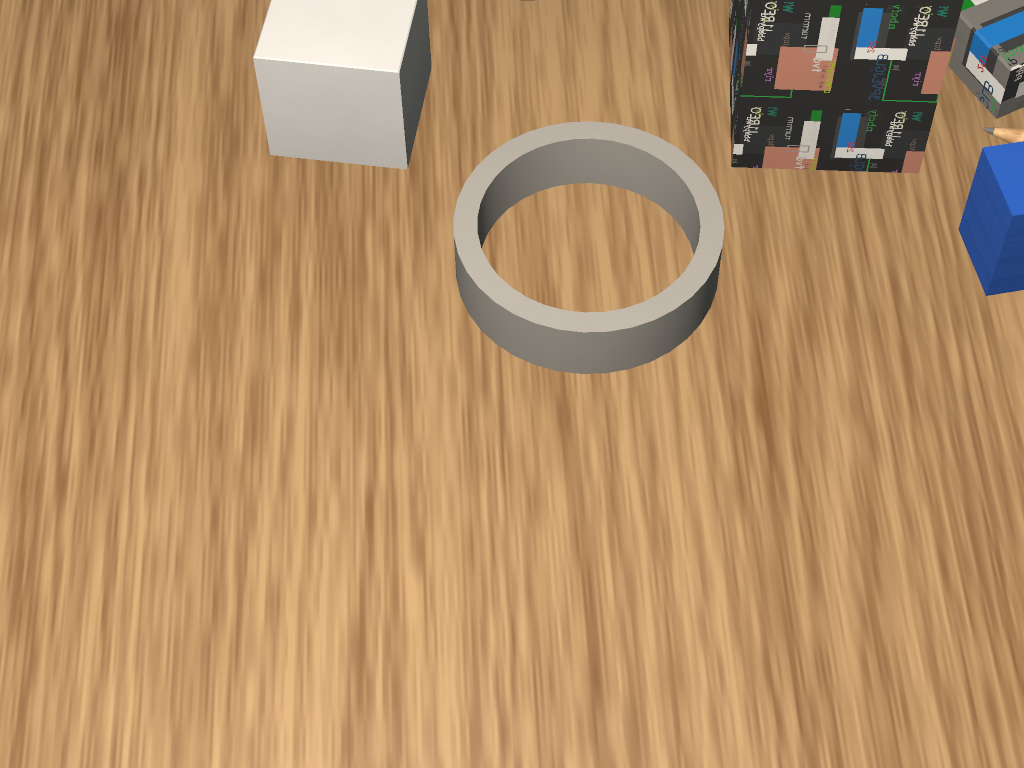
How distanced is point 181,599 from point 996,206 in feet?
0.97

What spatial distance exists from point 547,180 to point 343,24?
91mm

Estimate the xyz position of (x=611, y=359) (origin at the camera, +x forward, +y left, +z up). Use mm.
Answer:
(623, -33, 8)

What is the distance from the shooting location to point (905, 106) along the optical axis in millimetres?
648

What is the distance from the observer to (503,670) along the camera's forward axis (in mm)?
568

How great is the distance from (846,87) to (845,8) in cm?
3.7

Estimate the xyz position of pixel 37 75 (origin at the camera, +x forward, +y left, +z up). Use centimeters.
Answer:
(70.9, 18.1, 11.7)

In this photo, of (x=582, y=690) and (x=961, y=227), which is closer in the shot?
(x=582, y=690)

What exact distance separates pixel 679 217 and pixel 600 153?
3.6cm

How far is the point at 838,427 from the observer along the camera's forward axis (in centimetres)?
61.6

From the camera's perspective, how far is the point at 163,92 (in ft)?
2.31

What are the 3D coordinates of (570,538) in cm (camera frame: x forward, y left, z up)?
(59.4, -1.9, -4.9)

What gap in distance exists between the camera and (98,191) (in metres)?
0.68

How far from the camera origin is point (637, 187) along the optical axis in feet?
2.20

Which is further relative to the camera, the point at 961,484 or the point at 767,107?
the point at 767,107

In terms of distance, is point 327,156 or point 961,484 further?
point 327,156

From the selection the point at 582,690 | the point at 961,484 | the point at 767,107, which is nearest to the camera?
the point at 582,690

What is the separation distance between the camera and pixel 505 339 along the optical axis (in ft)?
2.07

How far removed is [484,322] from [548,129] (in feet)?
0.25

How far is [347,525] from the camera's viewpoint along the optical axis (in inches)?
23.51

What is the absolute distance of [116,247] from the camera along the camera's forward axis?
2.172 ft

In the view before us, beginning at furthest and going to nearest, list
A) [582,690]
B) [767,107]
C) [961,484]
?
[767,107] > [961,484] > [582,690]
